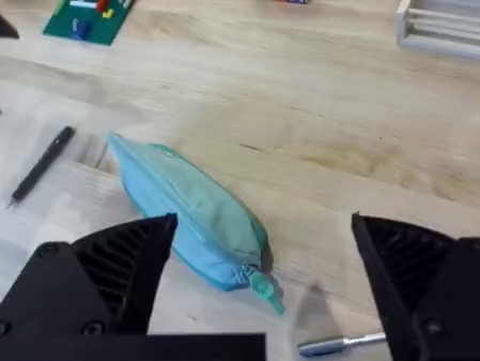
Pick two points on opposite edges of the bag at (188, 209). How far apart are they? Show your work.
True size ≈ 24.5 cm
Edges: (109, 136), (275, 290)
Apparent size = sqrt((275 - 109)^2 + (290 - 136)^2) = 226 px
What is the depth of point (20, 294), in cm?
12.0
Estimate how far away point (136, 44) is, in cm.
61.7
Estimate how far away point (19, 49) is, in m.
0.703
